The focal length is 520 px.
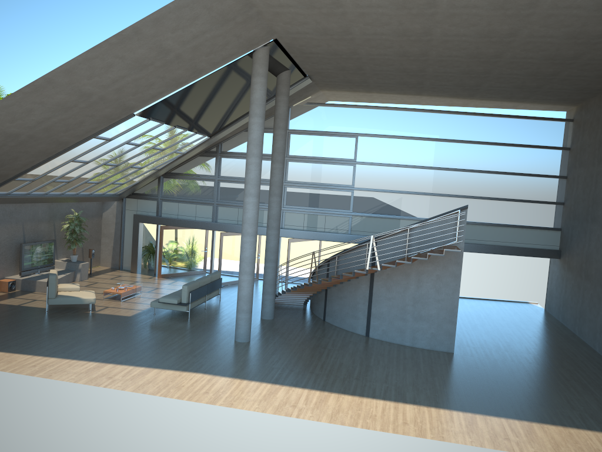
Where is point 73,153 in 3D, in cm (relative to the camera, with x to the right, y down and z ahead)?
(-585, -186, 1339)

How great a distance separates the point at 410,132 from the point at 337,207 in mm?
3582

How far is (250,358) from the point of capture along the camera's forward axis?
11.3 meters

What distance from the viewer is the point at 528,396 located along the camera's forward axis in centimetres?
1027

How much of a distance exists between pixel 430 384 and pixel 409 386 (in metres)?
0.50

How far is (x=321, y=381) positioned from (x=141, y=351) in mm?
3990

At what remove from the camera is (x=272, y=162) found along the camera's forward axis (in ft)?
47.4

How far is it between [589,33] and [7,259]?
54.4 feet

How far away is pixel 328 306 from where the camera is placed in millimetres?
14836

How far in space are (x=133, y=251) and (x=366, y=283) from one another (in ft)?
34.4

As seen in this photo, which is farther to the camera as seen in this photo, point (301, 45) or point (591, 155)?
point (591, 155)

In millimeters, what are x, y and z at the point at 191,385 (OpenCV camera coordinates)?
(-2011, 2932, 9614)

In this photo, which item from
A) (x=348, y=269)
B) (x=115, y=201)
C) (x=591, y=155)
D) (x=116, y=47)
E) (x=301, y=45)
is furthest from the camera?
(x=115, y=201)

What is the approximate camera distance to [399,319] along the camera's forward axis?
43.2ft

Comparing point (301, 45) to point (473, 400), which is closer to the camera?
point (473, 400)

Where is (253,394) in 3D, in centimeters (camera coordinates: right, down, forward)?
(-87, 303, 942)

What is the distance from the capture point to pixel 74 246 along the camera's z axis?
1940 cm

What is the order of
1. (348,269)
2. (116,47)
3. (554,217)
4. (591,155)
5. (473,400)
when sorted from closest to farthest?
(116,47)
(473,400)
(348,269)
(591,155)
(554,217)

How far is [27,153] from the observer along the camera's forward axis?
12.2 meters

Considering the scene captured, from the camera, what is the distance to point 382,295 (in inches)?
527

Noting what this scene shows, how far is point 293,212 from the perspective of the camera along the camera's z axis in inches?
727

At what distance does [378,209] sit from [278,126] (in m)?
5.46

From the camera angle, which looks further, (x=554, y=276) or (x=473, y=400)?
(x=554, y=276)
